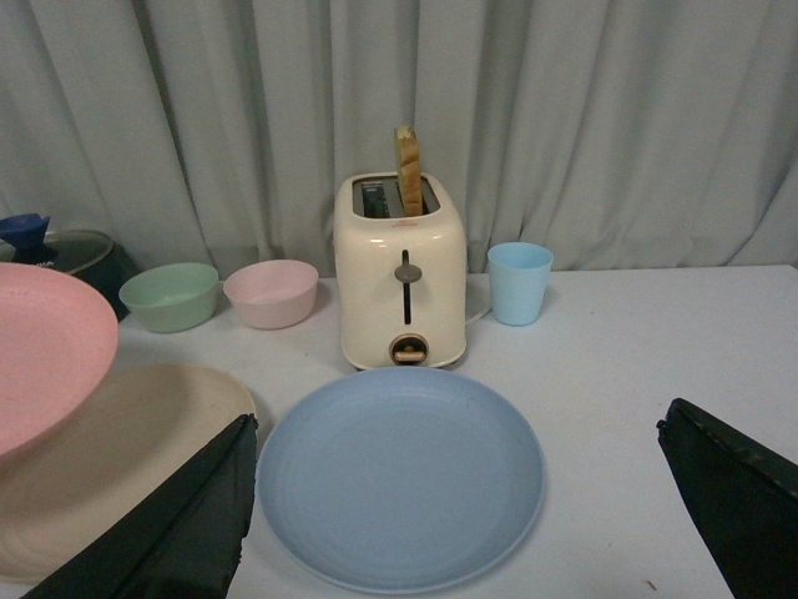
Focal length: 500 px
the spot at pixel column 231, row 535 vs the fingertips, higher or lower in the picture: lower
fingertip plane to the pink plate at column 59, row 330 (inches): 10.9
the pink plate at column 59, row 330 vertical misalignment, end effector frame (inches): down by 6.2
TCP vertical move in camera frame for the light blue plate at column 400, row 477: down
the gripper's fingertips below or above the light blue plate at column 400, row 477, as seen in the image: above
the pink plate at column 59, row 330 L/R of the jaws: left
